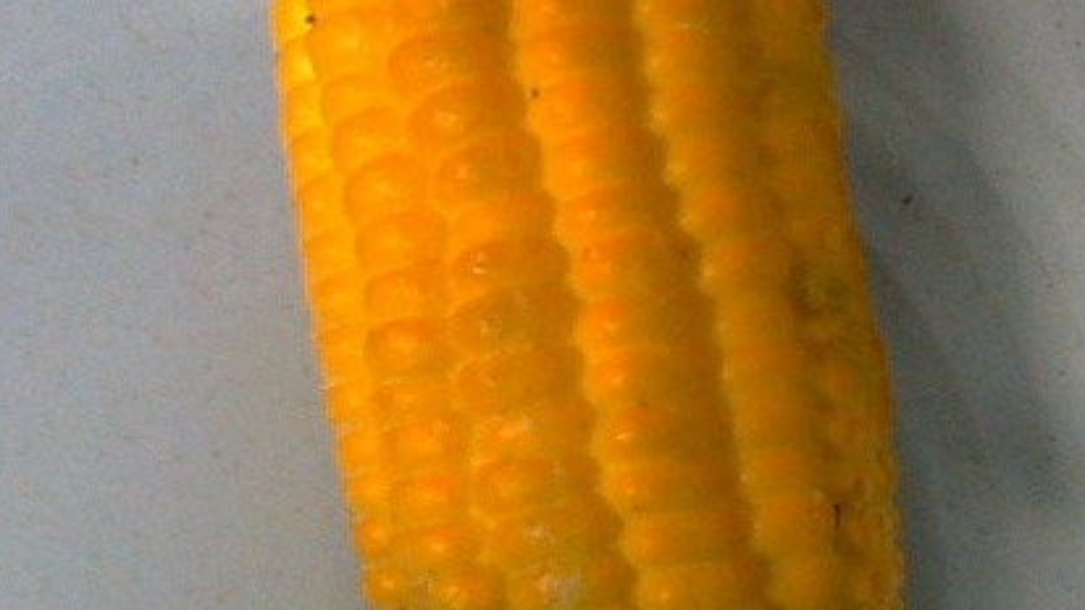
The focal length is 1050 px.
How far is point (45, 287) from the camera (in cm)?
11.7
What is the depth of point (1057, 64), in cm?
11.5
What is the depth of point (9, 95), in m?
0.118
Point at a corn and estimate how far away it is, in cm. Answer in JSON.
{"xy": [608, 395], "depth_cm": 6.9}
